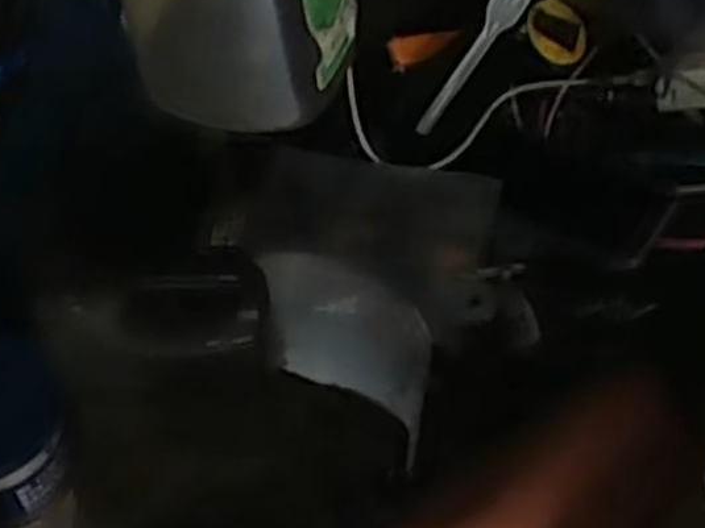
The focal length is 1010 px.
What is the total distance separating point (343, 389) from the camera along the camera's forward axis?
708 mm

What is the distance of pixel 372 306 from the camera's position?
0.620 metres

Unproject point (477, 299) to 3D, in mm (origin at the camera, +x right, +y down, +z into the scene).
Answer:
(82, 25, 681)

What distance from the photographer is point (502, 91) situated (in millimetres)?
757

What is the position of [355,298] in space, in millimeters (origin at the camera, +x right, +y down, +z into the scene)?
(1, 22, 626)

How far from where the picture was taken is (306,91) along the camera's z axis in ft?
0.899

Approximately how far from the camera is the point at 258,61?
295 mm

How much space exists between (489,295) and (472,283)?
1.5 centimetres

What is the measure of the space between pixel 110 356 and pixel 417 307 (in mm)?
187

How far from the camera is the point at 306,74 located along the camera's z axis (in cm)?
27.0

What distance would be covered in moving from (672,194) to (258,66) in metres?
0.485

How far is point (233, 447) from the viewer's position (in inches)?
25.70

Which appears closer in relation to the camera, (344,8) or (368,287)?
(344,8)

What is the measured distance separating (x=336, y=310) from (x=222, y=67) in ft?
1.136

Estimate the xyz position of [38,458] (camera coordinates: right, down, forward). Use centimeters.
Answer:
(-19.2, 11.9, 59.6)

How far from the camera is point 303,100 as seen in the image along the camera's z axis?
275mm

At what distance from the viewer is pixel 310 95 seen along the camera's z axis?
27.5 cm

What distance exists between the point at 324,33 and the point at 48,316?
33.2 centimetres

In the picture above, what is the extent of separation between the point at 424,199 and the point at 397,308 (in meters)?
0.101
